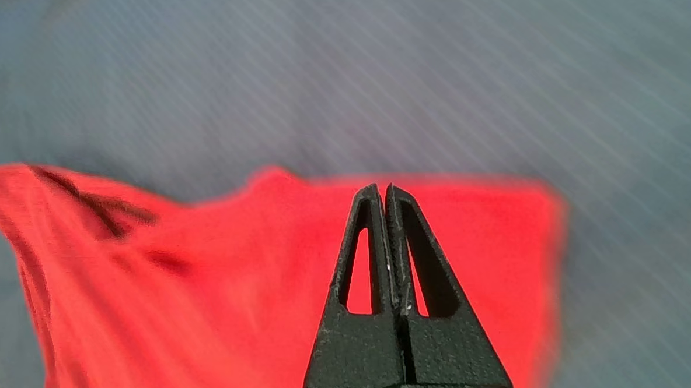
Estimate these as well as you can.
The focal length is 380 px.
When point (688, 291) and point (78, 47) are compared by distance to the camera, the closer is point (688, 291).
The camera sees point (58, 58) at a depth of 23 cm.
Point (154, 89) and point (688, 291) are 24 cm apart.
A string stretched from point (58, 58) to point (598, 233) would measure 29 cm.
